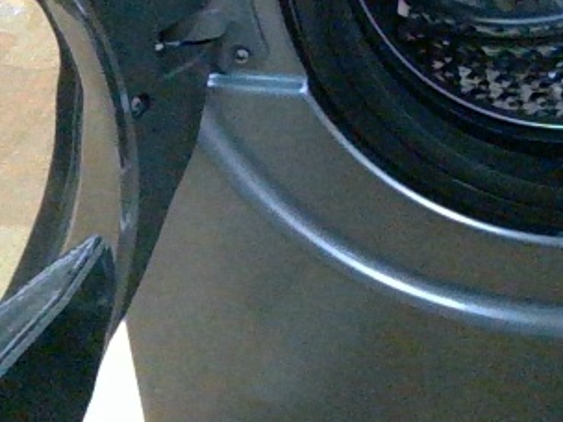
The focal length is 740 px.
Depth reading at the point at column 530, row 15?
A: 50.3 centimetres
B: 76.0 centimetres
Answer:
B
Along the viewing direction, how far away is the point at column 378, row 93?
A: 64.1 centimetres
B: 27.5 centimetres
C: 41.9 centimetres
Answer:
C
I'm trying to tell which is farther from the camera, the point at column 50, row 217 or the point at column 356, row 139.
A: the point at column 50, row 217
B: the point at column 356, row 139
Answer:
B
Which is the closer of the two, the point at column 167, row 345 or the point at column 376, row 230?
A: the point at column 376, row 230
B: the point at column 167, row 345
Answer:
A
